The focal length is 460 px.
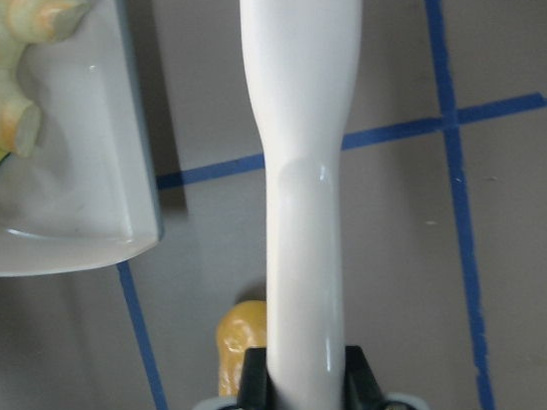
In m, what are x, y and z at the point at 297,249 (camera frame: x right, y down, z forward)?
(0.007, 0.013, 0.135)

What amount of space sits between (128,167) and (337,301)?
22.3 centimetres

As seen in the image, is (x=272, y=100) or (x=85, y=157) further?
(x=85, y=157)

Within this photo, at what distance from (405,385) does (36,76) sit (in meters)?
0.34

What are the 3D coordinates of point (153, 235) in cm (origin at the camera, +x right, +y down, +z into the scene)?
(-8.3, 2.2, 32.0)

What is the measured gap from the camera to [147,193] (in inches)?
12.41

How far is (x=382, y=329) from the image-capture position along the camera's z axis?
1.061 feet

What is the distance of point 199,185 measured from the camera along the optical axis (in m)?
0.32

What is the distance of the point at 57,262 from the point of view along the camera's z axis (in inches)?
12.76

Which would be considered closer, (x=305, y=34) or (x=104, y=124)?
(x=305, y=34)

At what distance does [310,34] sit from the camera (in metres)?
0.14

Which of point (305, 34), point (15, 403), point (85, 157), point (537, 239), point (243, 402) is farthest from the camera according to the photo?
point (15, 403)

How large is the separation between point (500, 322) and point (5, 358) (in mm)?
375

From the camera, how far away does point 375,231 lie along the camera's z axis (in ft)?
1.02

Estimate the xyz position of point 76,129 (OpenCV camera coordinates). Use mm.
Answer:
(-136, -52, 319)

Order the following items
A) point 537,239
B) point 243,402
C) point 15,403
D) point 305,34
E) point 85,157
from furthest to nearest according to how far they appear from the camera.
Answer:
point 15,403 > point 85,157 > point 537,239 > point 305,34 > point 243,402

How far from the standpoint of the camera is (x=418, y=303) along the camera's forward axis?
31.6 centimetres

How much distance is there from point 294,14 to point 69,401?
357 millimetres

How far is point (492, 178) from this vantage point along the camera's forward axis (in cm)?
29.5

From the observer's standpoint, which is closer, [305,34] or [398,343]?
[305,34]

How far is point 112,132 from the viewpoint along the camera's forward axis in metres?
0.32

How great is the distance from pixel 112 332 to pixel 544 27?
35.6 cm

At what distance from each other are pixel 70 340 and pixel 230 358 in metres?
0.15
